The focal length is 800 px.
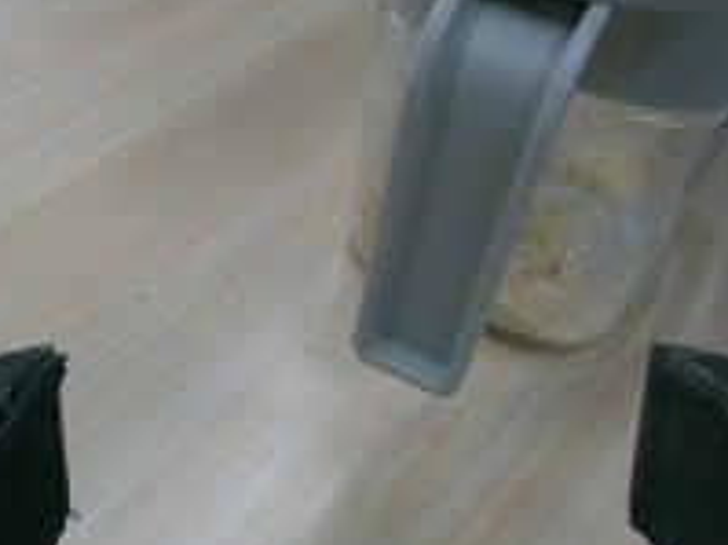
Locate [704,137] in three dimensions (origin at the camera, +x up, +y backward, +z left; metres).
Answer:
(0.023, -0.148, -0.059)

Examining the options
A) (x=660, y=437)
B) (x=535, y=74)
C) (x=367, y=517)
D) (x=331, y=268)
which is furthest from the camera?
(x=331, y=268)

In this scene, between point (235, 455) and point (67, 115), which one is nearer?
point (235, 455)

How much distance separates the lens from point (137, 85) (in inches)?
9.68

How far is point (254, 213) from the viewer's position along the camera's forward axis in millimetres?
214

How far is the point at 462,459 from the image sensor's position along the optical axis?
17.0 centimetres

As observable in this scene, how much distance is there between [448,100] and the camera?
0.122 metres

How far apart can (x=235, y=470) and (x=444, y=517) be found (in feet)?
0.143

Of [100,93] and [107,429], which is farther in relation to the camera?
[100,93]

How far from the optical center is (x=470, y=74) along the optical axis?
0.393ft

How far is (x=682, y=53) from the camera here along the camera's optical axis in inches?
5.23

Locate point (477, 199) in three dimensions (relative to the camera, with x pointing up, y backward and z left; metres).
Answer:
(0.011, -0.128, -0.017)

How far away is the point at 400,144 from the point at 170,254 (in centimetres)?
9.5

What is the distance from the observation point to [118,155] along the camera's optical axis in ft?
0.732

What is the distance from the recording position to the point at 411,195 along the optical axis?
0.130m

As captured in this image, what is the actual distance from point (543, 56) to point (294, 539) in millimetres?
98

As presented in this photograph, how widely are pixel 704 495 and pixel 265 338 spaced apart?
11.5cm

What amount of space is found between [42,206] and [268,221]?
0.060 metres

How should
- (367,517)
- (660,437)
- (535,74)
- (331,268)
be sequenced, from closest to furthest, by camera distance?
(660,437)
(535,74)
(367,517)
(331,268)

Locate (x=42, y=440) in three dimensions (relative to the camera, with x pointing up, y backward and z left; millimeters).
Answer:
(-19, -87, 37)

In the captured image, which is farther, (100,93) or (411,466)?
(100,93)

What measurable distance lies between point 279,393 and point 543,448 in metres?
0.058

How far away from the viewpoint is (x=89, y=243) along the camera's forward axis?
0.199m
